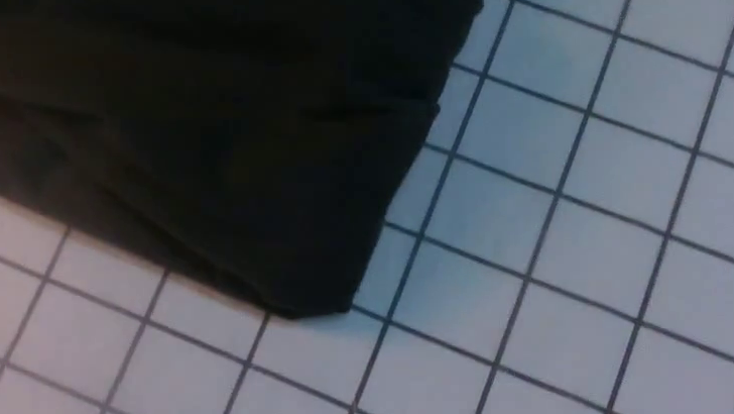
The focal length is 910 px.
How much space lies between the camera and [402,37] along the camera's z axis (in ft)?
1.193

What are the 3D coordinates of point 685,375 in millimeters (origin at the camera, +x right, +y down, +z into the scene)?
(126, 67, 370)

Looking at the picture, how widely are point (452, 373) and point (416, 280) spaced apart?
41 mm

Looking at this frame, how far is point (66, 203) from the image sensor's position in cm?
37.7

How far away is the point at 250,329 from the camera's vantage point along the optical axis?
1.230ft

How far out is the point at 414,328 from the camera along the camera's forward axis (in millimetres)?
375

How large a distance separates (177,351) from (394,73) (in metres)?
0.143

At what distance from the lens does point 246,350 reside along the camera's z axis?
37.2 centimetres

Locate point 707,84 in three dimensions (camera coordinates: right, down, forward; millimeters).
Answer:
(144, -52, 408)

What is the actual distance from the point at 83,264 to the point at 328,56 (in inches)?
5.39

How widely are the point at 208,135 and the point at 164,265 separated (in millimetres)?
62

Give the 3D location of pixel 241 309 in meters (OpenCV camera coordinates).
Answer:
(-0.052, 0.043, 0.377)

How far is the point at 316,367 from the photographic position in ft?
1.215

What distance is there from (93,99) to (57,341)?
0.339 ft

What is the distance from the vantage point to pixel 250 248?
351mm

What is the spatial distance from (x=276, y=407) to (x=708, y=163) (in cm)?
20.7

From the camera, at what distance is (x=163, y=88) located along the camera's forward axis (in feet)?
1.157

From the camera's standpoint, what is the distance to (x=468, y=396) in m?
0.367
